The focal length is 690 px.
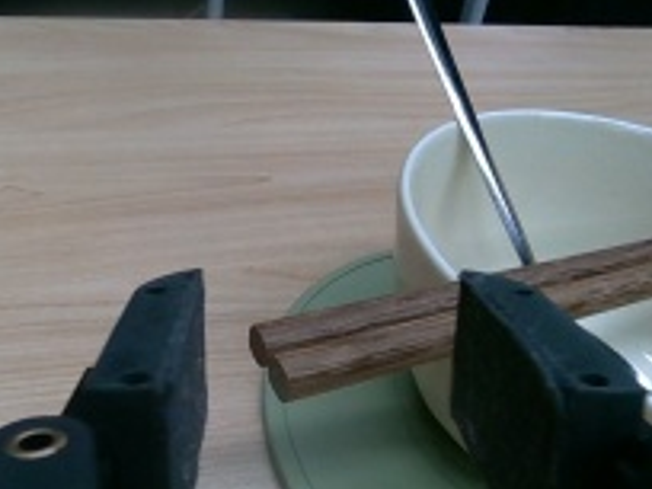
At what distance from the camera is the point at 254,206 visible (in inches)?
10.72

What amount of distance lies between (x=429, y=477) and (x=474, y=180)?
8.5 centimetres

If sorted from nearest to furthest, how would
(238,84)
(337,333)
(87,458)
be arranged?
(87,458)
(337,333)
(238,84)

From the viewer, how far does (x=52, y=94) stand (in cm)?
31.3

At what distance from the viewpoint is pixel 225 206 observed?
0.881 ft

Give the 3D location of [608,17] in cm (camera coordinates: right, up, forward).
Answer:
(75.5, 60.8, 198.2)

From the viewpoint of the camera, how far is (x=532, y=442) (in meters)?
0.078

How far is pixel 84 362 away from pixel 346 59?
0.266 metres

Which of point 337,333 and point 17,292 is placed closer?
point 337,333

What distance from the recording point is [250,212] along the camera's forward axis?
268mm

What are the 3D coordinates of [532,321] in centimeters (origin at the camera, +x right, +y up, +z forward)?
(2.5, -1.0, 8.7)

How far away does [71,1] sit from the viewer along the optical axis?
148.2 centimetres

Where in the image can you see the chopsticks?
[608, 260]

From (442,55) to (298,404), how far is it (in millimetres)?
104

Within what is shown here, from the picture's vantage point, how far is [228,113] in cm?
32.9

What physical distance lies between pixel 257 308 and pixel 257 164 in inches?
3.57

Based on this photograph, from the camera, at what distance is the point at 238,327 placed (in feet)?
0.711

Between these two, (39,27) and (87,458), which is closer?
(87,458)
